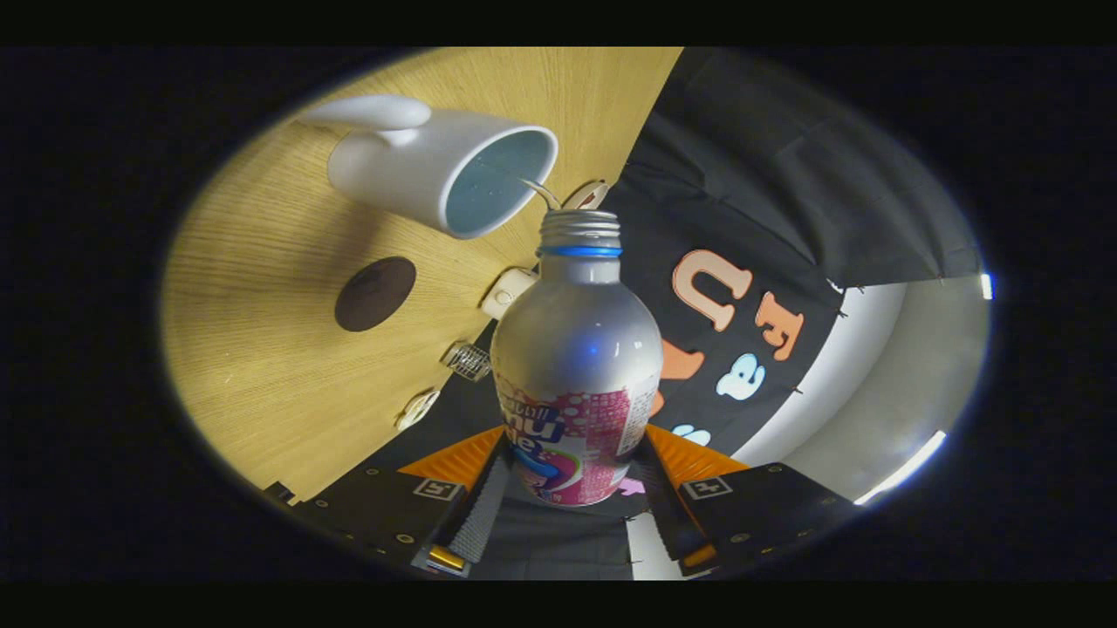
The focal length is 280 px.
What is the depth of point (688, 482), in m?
0.074
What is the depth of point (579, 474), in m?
0.107
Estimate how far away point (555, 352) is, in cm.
8.8
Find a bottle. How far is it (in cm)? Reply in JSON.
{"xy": [576, 367], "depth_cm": 8.7}
